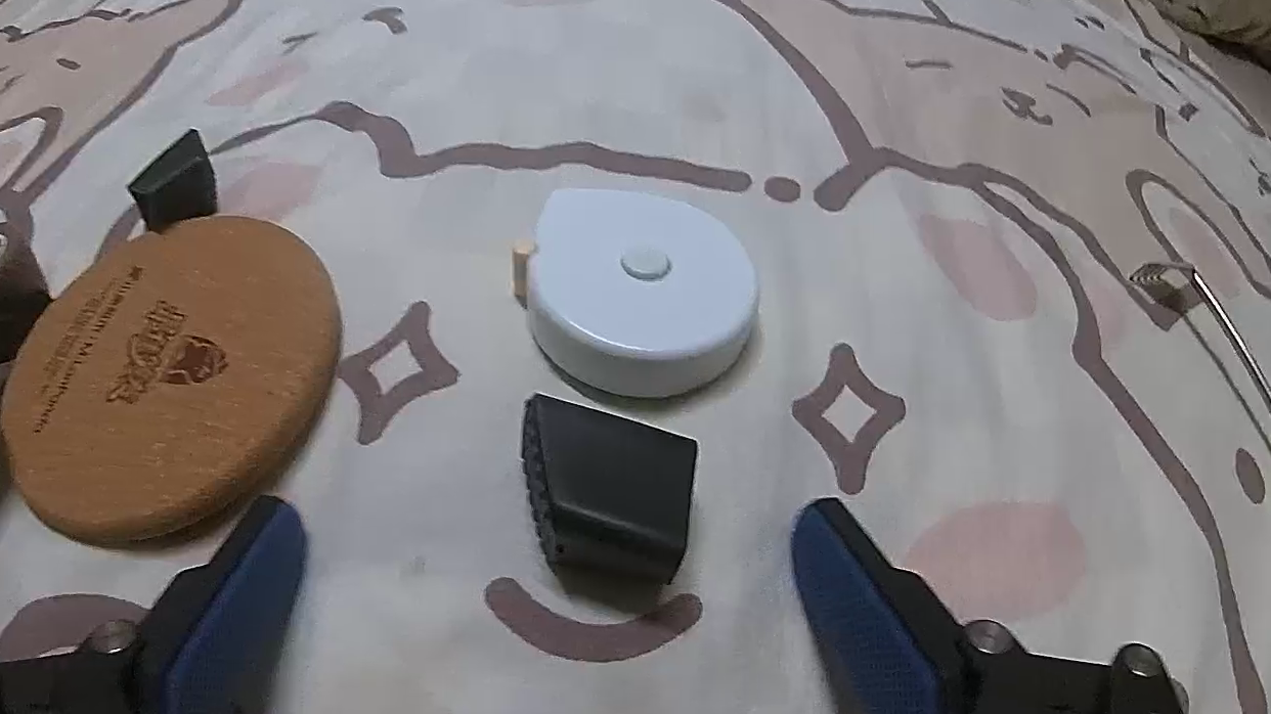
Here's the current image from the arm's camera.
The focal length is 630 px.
If the arm must grab whichever item is horizontally nearer the right edge of the image, which does it take, the brown tape roll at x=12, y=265 or the white round tape measure?
the white round tape measure

In this photo, which way should my eyes move to go from the brown tape roll to the white round tape measure, left or right?
right

With x growing to the right, is centre_x minus the round cork coaster at x=172, y=381's x less than zero?
no

If you read the photo like a line of English text, does the round cork coaster at x=172, y=381 come after or before the middle?
before

